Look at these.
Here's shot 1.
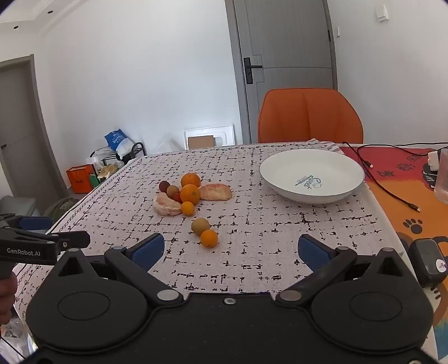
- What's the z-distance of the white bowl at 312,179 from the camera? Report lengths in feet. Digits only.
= 1.3
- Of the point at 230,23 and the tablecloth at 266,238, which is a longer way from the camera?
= point at 230,23
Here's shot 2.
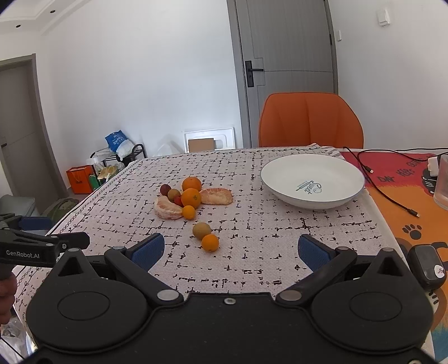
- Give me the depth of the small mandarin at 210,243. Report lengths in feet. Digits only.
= 0.9
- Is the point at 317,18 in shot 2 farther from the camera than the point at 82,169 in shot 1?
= No.
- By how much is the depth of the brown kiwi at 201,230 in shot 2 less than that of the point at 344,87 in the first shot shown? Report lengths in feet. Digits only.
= 3.5
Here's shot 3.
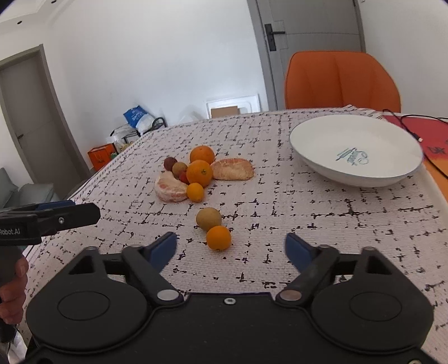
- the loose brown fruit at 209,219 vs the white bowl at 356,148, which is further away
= white bowl
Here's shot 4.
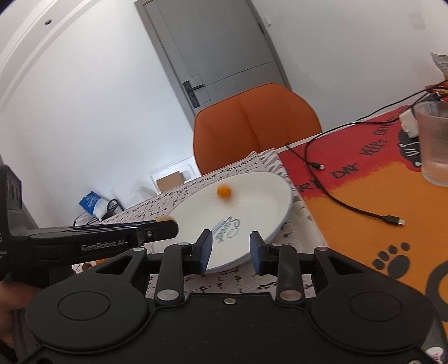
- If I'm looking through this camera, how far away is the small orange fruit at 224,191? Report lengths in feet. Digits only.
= 1.1
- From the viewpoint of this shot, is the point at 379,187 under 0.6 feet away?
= No.
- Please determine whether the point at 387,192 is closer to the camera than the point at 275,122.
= Yes.
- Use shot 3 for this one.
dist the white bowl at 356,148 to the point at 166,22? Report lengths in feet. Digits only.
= 6.2
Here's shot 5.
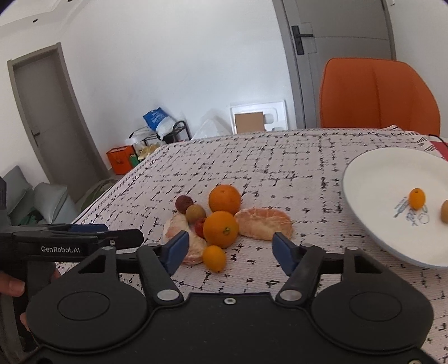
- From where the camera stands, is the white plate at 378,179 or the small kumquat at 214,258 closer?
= small kumquat
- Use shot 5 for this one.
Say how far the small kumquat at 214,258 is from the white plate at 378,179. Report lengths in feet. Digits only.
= 0.7
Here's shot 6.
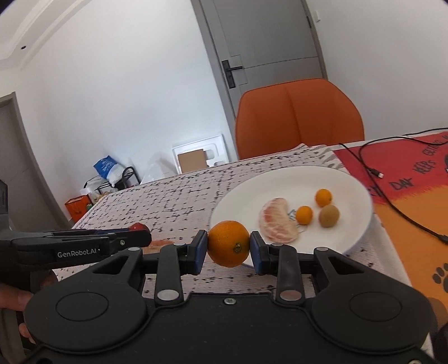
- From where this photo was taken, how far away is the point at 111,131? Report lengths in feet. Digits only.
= 5.8
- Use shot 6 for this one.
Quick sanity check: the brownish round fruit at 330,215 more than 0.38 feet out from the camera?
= Yes.
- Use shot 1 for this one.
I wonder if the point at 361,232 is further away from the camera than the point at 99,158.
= No.
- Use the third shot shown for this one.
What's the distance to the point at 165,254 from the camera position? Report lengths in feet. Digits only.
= 0.4
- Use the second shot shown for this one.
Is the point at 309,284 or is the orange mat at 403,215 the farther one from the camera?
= orange mat at 403,215
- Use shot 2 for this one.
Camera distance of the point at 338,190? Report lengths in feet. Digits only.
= 1.2
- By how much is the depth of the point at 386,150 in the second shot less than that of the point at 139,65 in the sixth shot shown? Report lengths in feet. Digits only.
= 3.0
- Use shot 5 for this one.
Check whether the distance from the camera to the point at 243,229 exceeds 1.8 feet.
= No.
